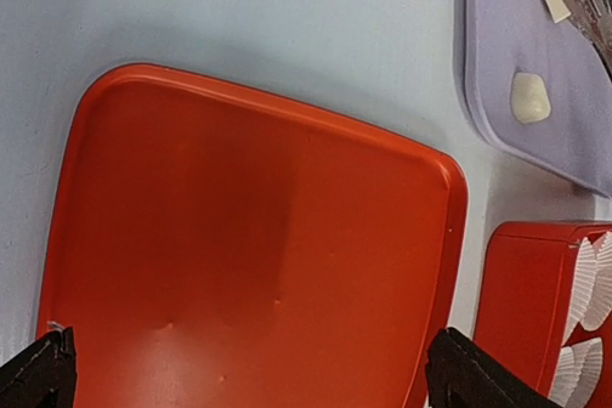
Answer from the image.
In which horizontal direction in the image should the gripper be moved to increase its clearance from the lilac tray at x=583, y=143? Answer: Left
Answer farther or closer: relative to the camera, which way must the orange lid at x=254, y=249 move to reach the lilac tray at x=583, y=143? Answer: Farther
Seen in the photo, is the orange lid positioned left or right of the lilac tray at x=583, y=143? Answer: Left
